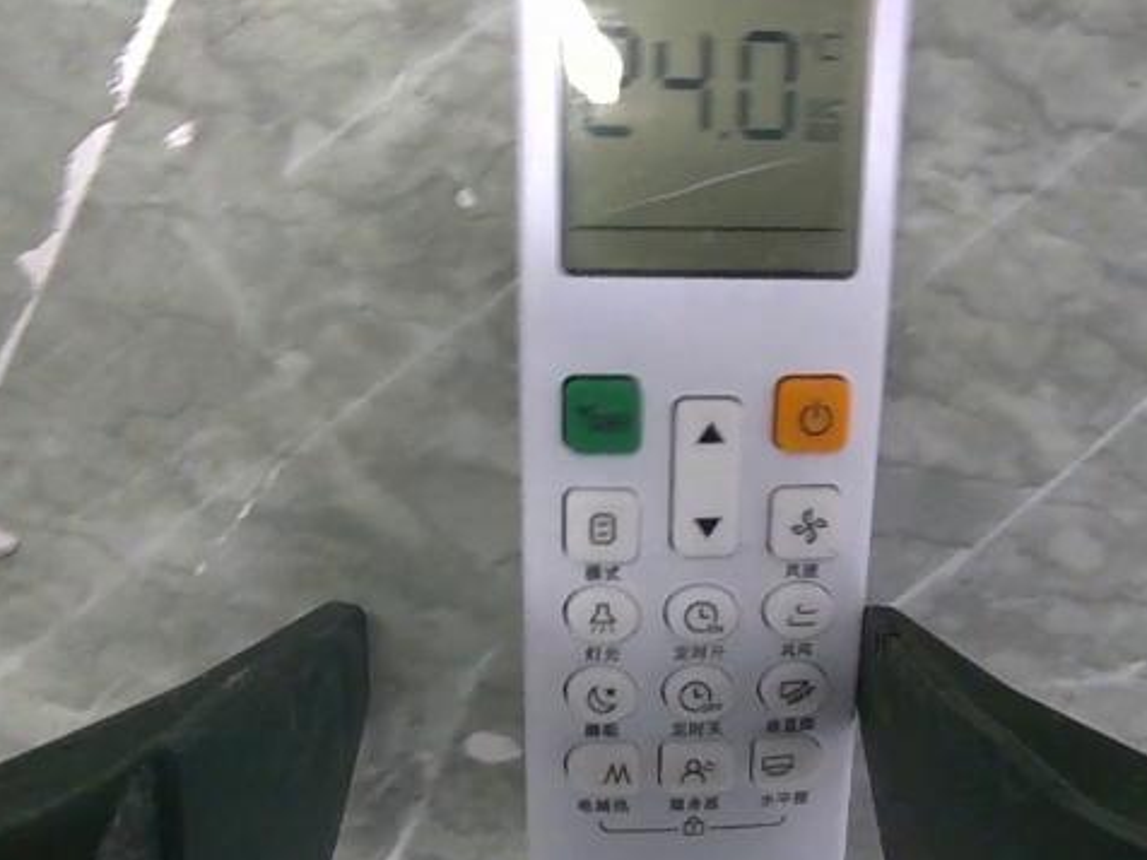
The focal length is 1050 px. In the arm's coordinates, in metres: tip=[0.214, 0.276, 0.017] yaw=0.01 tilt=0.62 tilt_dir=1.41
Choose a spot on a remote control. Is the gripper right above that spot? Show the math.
Remote control: pixel (716, 526)
Spot straight below the gripper: (605, 625)
Gap right in the picture ~ 0.013 m
Gap up in the picture ~ 0.019 m
Picture right, in the arm's axes = (cos(yaw), sin(yaw)) = (cos(0.01), sin(0.01)) = (1.000, 0.010)
Picture up, in the arm's axes = (-sin(yaw), cos(yaw)) = (-0.010, 1.000)
Move = gap right * picture right + gap up * picture up = 0.013 * (1.000, 0.010) + 0.019 * (-0.010, 1.000) = (0.013, 0.019) m
Target = tip + move = (0.214, 0.276) + (0.013, 0.019) = (0.227, 0.295) m
Length of the move = sqrt(0.013**2 + 0.019**2) = 0.023 m
Lined up (within 0.02 m)? 0.023 >= 0.02, so no
